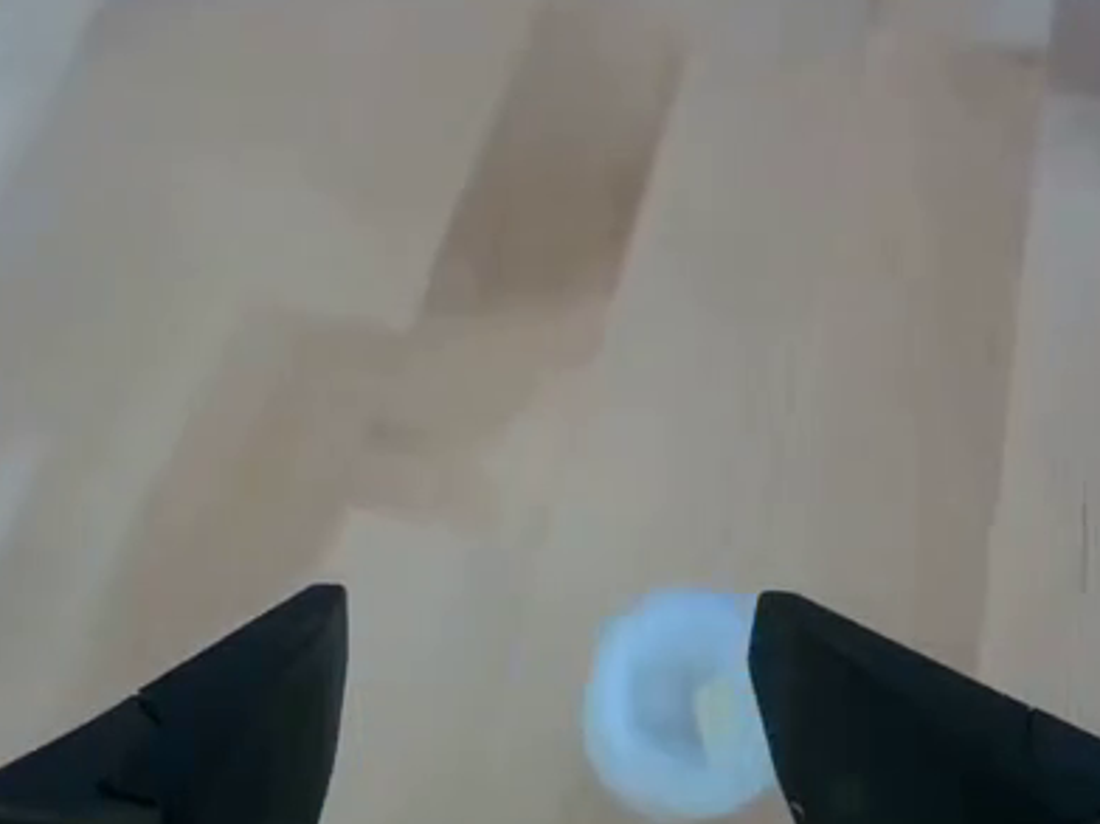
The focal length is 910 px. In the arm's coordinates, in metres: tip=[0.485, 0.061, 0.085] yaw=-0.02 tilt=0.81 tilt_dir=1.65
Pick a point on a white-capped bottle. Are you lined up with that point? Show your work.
White-capped bottle: pixel (676, 701)
Going straight down, the gripper lands at: (570, 758)
Error right in the picture ≈ 0.023 m
Error up in the picture ≈ 0.010 m
Picture right, in the arm's axes = (cos(yaw), sin(yaw)) = (cos(-0.02), sin(-0.02)) = (1.000, -0.020)
Picture up, in the arm's axes = (-sin(yaw), cos(yaw)) = (0.020, 1.000)
Move = error right * picture right + error up * picture up = 0.023 * (1.000, -0.020) + 0.010 * (0.020, 1.000) = (0.023, 0.010) m
Goal = tip + move = (0.485, 0.061) + (0.023, 0.010) = (0.508, 0.071) m
Distance to move = sqrt(0.023^2 + 0.010^2) = 0.025 m
Lined up (within 0.02 m)? 0.025 >= 0.02, so no
